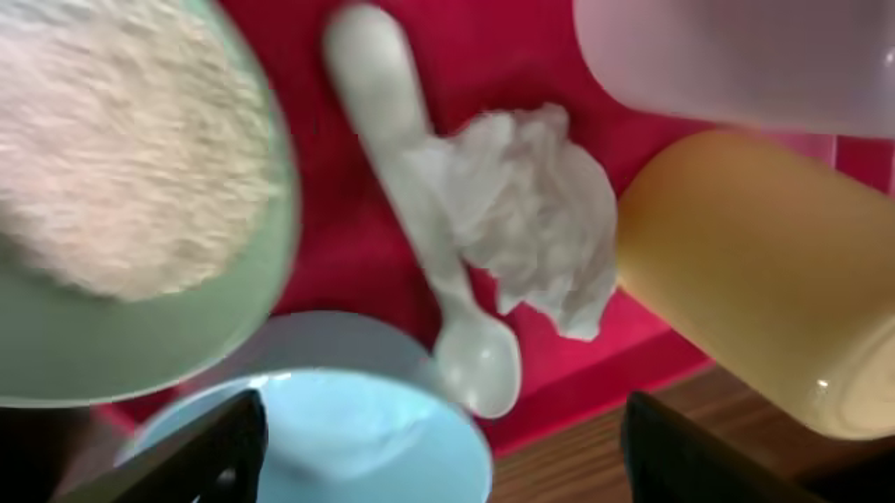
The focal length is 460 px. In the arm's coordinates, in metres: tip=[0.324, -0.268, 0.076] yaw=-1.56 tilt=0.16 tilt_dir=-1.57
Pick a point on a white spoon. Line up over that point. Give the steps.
White spoon: at (421, 238)
Spot straight below the gripper: (414, 261)
Offset right in the image: about 0.002 m
Offset up in the image: about 0.009 m
Image right, in the arm's axes = (cos(yaw), sin(yaw)) = (cos(-1.56), sin(-1.56)) = (0.011, -1.000)
Image up, in the arm's axes = (-sin(yaw), cos(yaw)) = (1.000, 0.011)
Move = offset right * image right + offset up * image up = 0.002 * (0.011, -1.000) + 0.009 * (1.000, 0.011) = (0.009, -0.002) m
Goal = tip + move = (0.324, -0.268) + (0.009, -0.002) = (0.333, -0.270) m
Length of the move = sqrt(0.009^2 + (-0.002)^2) = 0.009 m
Lined up before moving (within 0.02 m)? 0.009 < 0.02, so yes
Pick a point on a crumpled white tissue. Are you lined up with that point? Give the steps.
Crumpled white tissue: at (539, 225)
Spot straight below the gripper: (414, 261)
Offset right in the image: about 0.033 m
Offset up in the image: about 0.023 m
Image right, in the arm's axes = (cos(yaw), sin(yaw)) = (cos(-1.56), sin(-1.56)) = (0.011, -1.000)
Image up, in the arm's axes = (-sin(yaw), cos(yaw)) = (1.000, 0.011)
Move = offset right * image right + offset up * image up = 0.033 * (0.011, -1.000) + 0.023 * (1.000, 0.011) = (0.023, -0.033) m
Goal = tip + move = (0.324, -0.268) + (0.023, -0.033) = (0.347, -0.301) m
Length of the move = sqrt(0.023^2 + (-0.033)^2) = 0.040 m
Lined up (within 0.02 m)? 0.040 >= 0.02, so no
